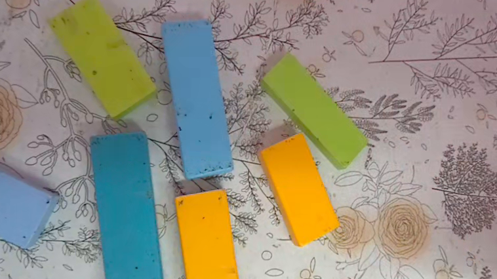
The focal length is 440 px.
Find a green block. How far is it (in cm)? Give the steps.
Pixel: (292, 87)
Edges: (274, 67), (355, 157)
Size in the image = √((355 - 274)² + (157 - 67)²) = 121 px
Physical size ≈ 7.3 cm
Distance from the camera = focal length · physical size / size in the image = 440 · 7.3 / 121 = 26.5 cm
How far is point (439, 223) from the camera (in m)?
0.30
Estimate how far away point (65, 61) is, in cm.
25.2
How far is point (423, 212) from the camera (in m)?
0.30
